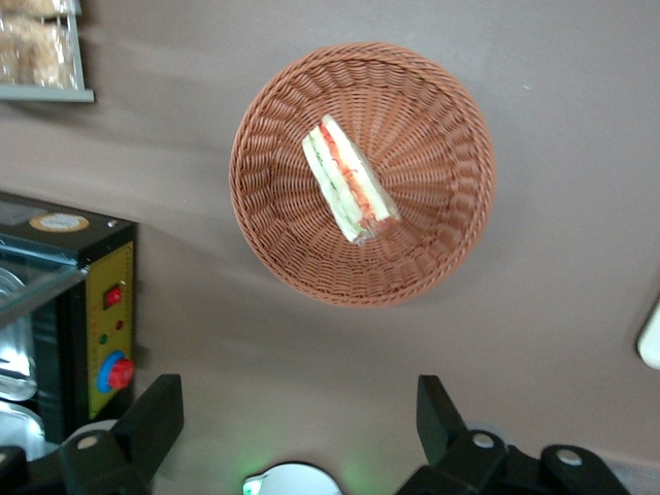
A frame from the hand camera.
**Hey, how wide's the basket at (437, 154)?**
It measures about 11.4 inches.

**Quick check: width of the sandwich at (349, 187)?**
2.1 inches, roughly.

**Depth check: which is nearer the camera, the basket at (437, 154) or the sandwich at (349, 187)?**
The sandwich is closer.

